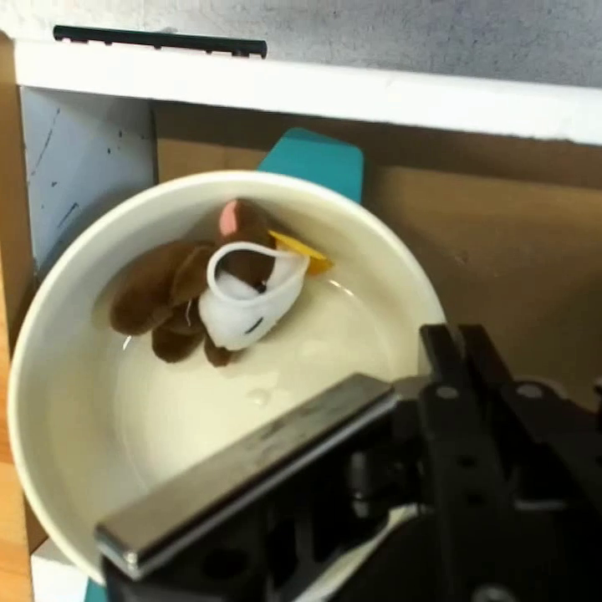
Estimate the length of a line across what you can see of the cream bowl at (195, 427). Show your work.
Physical size ~ 12.3 cm
Opposite edges: (13, 453), (377, 219)
Size in the image = sqrt((377 - 13)**2 + (453 - 219)**2) = 433 px
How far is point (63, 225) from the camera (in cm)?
19.6
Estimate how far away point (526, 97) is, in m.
0.14
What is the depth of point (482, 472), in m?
0.09
